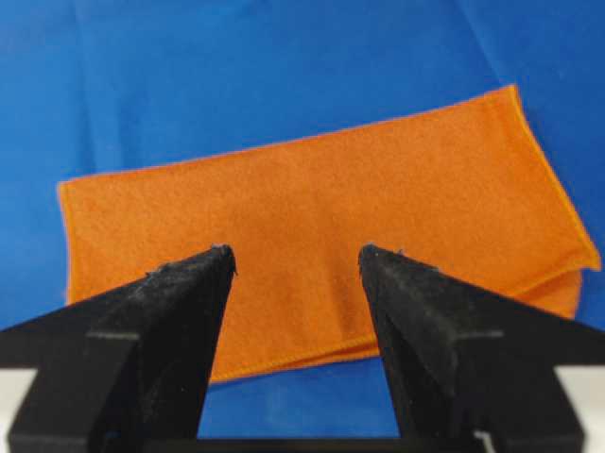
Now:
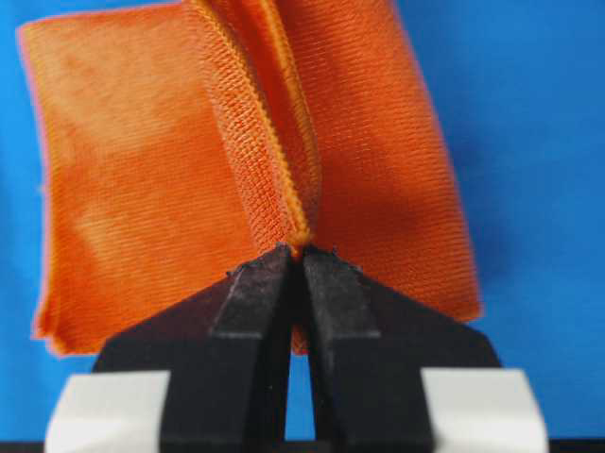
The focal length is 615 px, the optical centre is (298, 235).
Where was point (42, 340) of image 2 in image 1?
hidden
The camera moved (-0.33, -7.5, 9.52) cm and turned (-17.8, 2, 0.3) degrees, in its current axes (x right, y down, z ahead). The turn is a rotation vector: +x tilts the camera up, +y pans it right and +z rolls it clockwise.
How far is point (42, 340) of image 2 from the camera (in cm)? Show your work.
Match in image 1: hidden, so can't triangulate
Depth ≈ 23.2 cm
